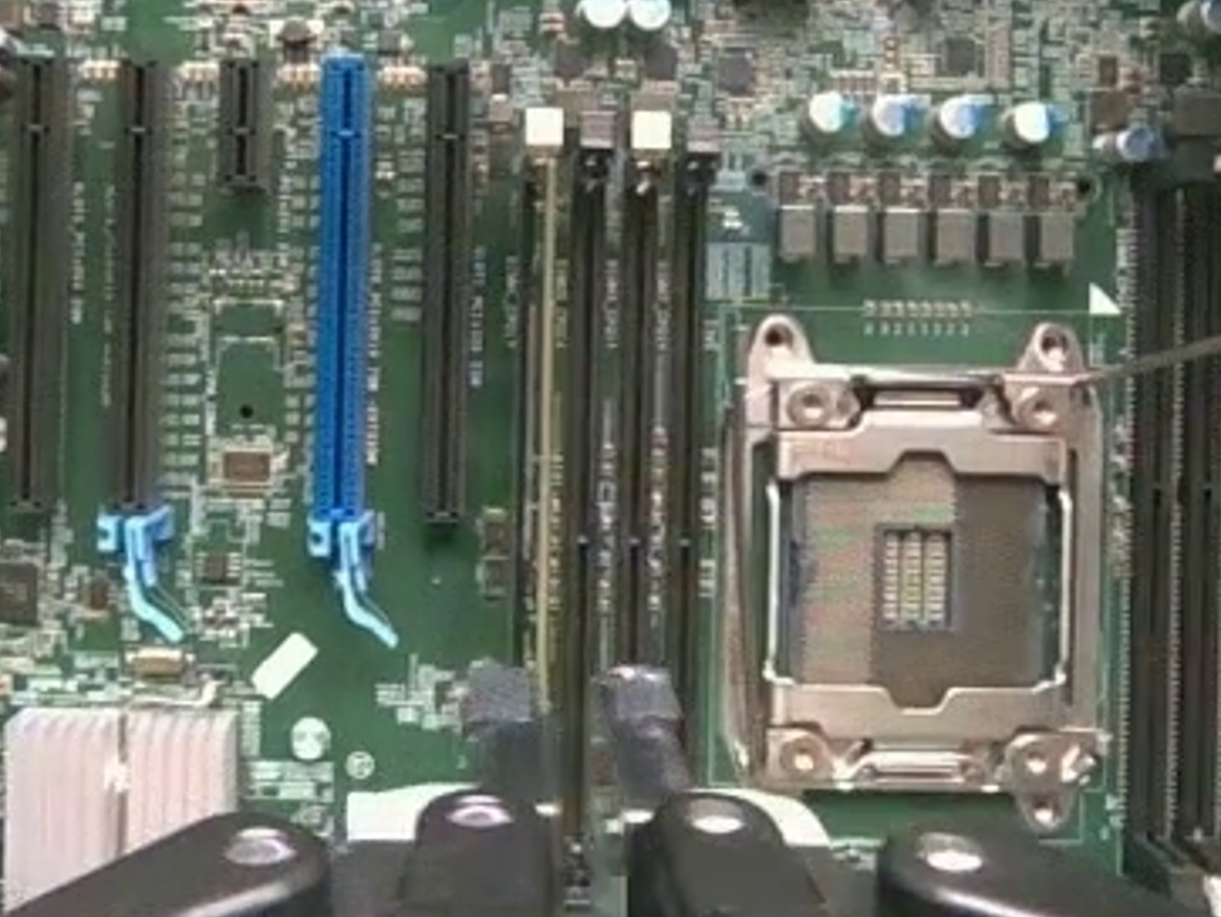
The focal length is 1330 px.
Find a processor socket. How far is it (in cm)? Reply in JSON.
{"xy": [912, 510], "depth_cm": 26.7}
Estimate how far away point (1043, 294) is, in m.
0.271
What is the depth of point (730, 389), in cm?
26.9
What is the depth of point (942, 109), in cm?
26.4
